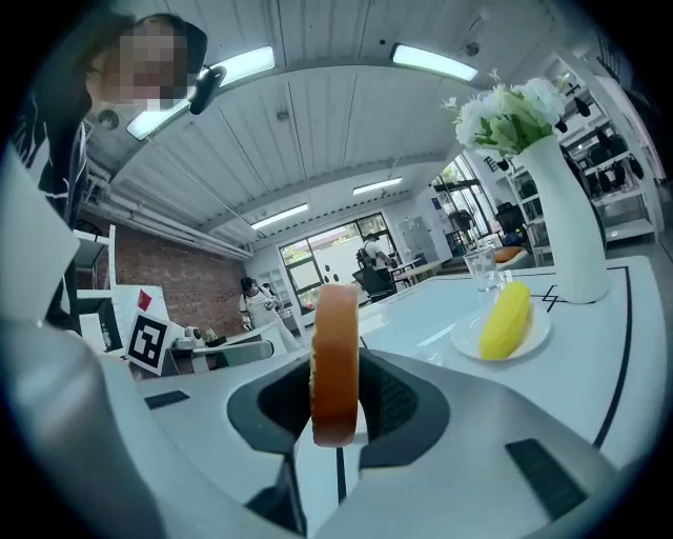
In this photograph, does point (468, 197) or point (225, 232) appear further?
point (468, 197)

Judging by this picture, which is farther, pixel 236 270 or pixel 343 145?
pixel 236 270

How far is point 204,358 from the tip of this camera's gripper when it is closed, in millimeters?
179

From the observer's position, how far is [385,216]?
4.63 metres

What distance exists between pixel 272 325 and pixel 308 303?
2.60 meters

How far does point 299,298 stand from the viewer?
4621mm

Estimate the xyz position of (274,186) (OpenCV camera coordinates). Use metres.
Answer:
(-1.160, -1.541, 2.582)

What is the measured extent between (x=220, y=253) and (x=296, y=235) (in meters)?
2.12

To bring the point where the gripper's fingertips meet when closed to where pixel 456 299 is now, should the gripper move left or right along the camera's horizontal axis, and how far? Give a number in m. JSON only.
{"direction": "right", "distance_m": 0.338}

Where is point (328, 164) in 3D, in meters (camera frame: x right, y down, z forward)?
(-0.180, -1.922, 2.544)

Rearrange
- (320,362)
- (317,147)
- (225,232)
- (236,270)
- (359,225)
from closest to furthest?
(320,362), (317,147), (225,232), (236,270), (359,225)

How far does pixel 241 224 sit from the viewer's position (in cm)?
324.6

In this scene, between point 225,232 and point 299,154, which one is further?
point 225,232

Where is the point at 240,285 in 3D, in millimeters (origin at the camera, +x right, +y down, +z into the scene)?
(-2634, 388, 3848)

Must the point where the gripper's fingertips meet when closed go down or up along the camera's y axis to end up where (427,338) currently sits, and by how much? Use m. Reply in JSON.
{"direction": "down", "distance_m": 0.082}

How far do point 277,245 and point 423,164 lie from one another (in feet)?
15.05

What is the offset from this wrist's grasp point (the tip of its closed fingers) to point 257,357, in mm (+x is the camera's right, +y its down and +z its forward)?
(-109, 69, 89)

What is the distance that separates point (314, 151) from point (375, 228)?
10.217ft

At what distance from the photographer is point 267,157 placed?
6.205 feet

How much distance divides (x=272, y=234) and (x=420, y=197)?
4769mm

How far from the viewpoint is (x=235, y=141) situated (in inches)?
55.51

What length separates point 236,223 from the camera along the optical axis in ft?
10.18

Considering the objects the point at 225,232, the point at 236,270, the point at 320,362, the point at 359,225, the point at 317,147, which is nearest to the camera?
the point at 320,362

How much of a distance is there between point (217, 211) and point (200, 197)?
522 millimetres

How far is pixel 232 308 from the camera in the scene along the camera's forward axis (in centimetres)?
316.9

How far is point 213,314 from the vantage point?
2511 mm

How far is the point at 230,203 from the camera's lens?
96.56 inches
